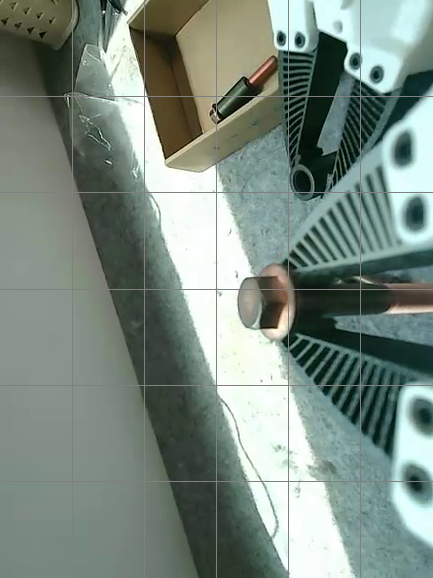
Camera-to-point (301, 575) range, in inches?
Roughly 15.3 inches.
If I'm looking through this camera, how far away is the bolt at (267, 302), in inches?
I'd say 4.4 inches.
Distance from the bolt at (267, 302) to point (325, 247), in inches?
The distance is about 0.9 inches.
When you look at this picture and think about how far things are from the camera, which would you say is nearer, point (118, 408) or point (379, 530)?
Pretty sure it's point (379, 530).
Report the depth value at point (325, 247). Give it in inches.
4.0 inches or so.
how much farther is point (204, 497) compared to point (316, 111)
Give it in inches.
Around 11.0 inches, I think.
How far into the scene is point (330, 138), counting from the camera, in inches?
It's about 12.9 inches away.
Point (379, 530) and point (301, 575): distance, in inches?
Just about 4.2 inches.
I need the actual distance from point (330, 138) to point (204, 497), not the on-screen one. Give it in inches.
Just about 15.6 inches.
